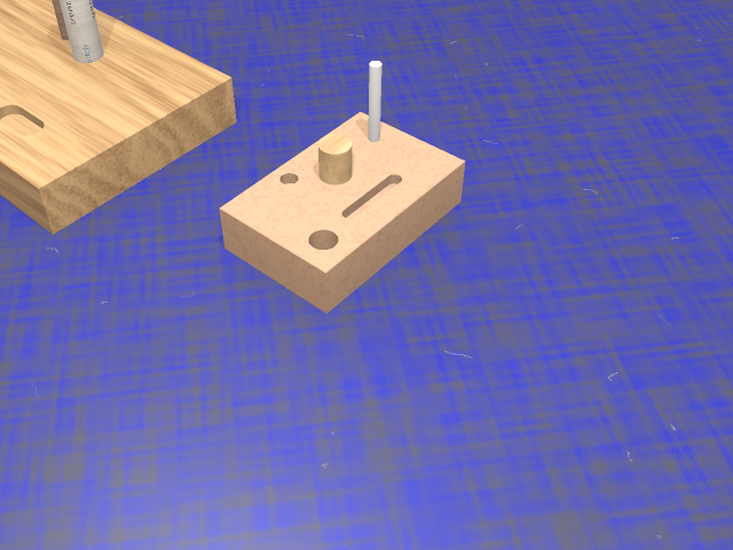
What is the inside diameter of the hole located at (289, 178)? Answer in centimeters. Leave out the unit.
1.0
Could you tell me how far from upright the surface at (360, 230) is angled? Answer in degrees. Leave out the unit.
90
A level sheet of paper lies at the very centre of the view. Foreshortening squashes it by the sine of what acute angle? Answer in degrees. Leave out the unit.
45
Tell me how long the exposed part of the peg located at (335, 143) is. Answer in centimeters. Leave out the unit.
1.9
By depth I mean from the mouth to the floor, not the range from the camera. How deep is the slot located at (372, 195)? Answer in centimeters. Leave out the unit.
0.6
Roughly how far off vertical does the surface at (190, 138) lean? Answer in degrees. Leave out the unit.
0
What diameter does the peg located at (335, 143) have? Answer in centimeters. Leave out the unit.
1.7
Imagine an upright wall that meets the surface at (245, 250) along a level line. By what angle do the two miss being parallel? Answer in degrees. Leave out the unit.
0
